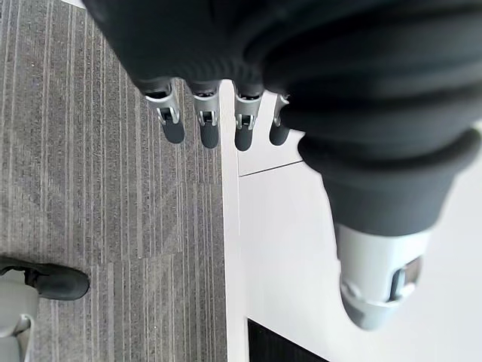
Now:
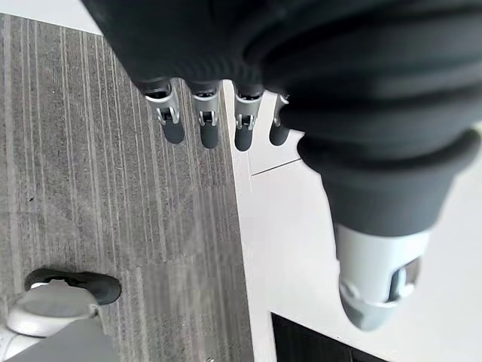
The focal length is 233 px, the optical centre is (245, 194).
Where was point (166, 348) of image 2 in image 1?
[134, 350]
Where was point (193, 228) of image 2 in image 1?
[174, 225]
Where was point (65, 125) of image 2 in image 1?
[42, 102]
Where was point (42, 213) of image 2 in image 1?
[7, 195]
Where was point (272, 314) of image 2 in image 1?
[248, 320]
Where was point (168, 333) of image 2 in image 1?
[137, 335]
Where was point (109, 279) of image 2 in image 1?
[76, 273]
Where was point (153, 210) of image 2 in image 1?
[132, 203]
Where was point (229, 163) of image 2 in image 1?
[218, 162]
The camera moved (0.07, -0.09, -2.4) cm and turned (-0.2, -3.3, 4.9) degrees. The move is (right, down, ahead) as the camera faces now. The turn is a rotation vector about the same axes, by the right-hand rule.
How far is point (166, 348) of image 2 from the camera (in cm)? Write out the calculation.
Match in image 1: (134, 350)
Lens distortion: small
Corrected for the turn = (134, 350) rotated by (0.2, 3.3, -4.9) degrees = (163, 353)
Shift in y = 353 - 348 = 5 px, too small to triangulate
Depth by eye ≈ 60.2 cm
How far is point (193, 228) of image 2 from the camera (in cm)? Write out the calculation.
Match in image 1: (174, 225)
Lens distortion: small
Corrected for the turn = (174, 225) rotated by (0.2, 3.3, -4.9) degrees = (191, 229)
Shift in x = 191 - 193 = -2 px, too small to triangulate
Depth by eye ≈ 67.4 cm
